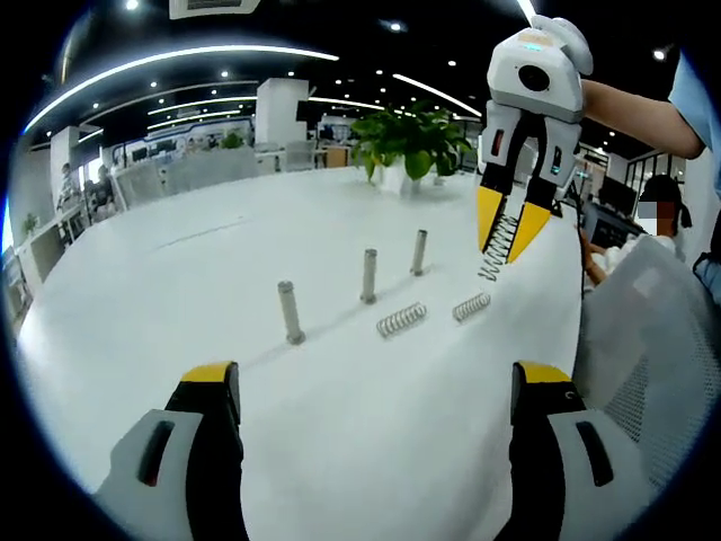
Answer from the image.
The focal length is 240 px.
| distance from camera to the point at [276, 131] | 428.3 cm |
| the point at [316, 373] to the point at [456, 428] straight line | 11.5 cm |
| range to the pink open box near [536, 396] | No pink open box visible |
